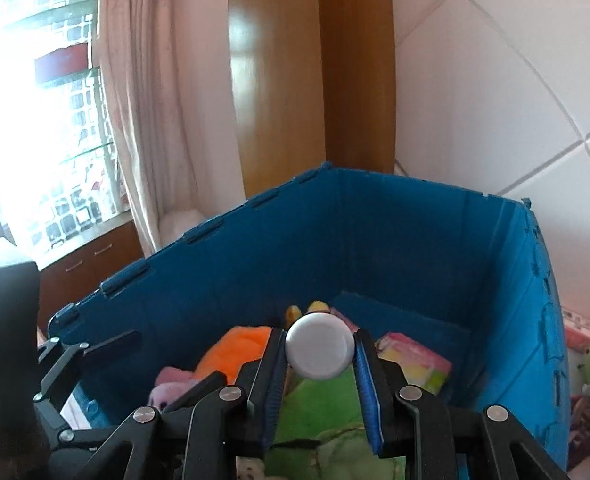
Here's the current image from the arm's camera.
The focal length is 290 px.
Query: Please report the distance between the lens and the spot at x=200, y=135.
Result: 47.2 in.
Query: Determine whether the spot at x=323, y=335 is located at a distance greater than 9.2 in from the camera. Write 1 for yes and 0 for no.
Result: 0
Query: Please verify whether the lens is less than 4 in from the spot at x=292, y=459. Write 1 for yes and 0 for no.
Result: 0
